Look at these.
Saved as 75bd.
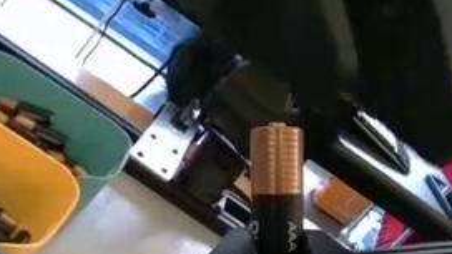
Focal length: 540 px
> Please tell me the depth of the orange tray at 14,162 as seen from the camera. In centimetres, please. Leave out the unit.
38.7
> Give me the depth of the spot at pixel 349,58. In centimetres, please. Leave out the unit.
10.6
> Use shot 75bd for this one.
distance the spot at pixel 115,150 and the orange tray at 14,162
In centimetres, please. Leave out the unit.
10.8
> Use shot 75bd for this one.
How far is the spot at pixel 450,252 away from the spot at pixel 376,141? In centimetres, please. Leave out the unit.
47.1
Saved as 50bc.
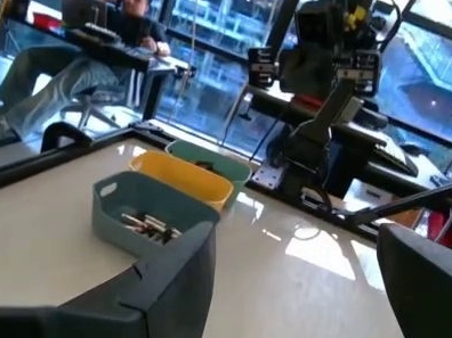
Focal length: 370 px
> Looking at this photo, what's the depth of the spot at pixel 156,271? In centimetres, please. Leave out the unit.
7.3
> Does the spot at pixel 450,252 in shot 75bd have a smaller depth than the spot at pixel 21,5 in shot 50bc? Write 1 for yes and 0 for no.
1
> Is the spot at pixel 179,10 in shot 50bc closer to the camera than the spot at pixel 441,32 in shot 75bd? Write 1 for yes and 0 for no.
0
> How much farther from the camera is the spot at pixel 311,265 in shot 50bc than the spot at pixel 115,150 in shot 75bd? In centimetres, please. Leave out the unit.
9.5
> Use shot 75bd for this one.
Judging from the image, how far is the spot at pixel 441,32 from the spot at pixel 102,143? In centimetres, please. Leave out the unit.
38.6
